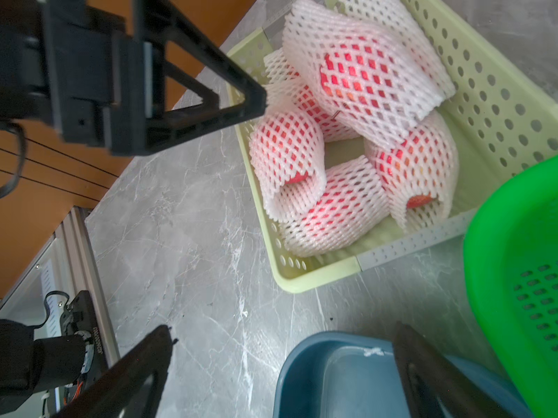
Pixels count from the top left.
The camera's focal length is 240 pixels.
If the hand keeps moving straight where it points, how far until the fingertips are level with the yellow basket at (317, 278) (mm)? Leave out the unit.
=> 69
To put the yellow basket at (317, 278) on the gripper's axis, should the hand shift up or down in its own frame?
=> down
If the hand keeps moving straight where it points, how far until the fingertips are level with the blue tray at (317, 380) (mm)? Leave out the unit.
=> 66
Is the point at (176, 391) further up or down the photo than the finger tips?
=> down
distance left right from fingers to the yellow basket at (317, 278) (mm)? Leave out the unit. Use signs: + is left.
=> -24
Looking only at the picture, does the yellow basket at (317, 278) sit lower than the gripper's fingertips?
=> no
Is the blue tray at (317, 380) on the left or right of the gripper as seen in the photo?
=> right
